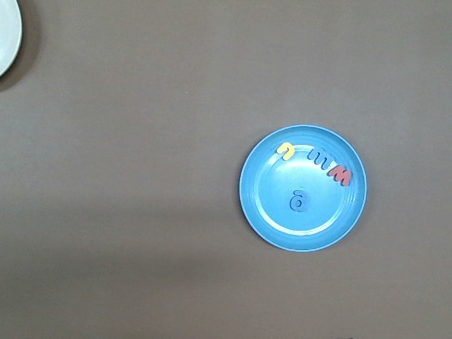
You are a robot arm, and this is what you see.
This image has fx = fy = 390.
> Would the red letter be in the half of this photo touching the neighbouring image if the neighbour went on the left?
no
> Cropping away the half of the image with the red letter, which half would be kept, right or left?
left
